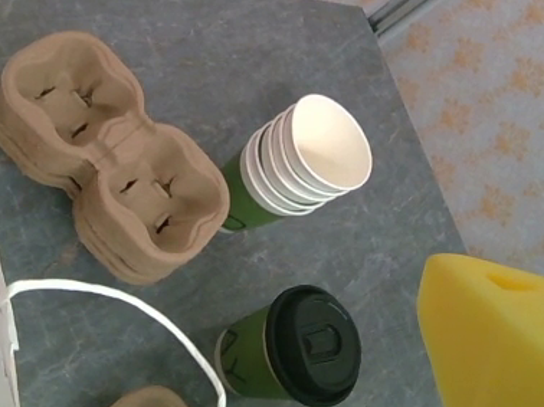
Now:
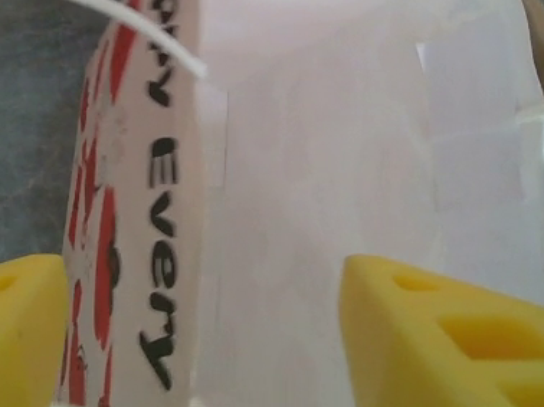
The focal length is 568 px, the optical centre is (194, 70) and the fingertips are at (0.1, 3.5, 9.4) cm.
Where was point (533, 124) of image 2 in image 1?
[3, 308]
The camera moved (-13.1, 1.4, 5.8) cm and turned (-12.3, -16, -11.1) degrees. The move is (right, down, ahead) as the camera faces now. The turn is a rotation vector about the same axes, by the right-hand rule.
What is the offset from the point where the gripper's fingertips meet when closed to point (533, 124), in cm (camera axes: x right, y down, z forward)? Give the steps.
Match in image 1: (3, 308)
Lens distortion: small
Corrected for the turn = (3, 308) rotated by (12.3, 16, 11.1) degrees = (148, 144)
Parallax in x = 148 - 533 = -385 px
Pixels from centre = 148 - 194 = -46 px
Depth = (focal length * move right - pixels from centre * move ahead) / parallax = (568 * (-13.1) - (-46) * 5.8) / (-385) = (-7440.8 - (-266.8)) / (-385) = -7174 / (-385) = 18.6 cm
Right of the camera = (x - centre x) * depth / focal length = (533 - 194) * 18.6 / 568 = 11.1 cm
Down from the camera = (y - centre y) * depth / focal length = (124 - 70) * 18.6 / 568 = 1.8 cm
Offset = (right, down, depth) - fingertips = (11.1, 1.8, 18.6) - (0.1, 3.5, 9.4) = (11.0, -1.7, 9.2) cm
Is that point where the fingertips would close? no
